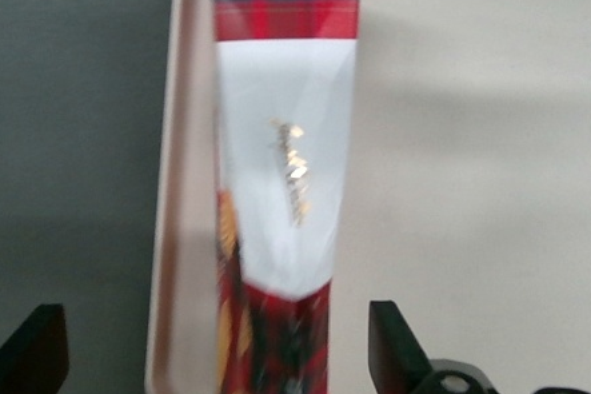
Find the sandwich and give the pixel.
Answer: I can't tell, because I don't see any sandwich.
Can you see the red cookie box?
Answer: Yes.
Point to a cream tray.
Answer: (488, 148)
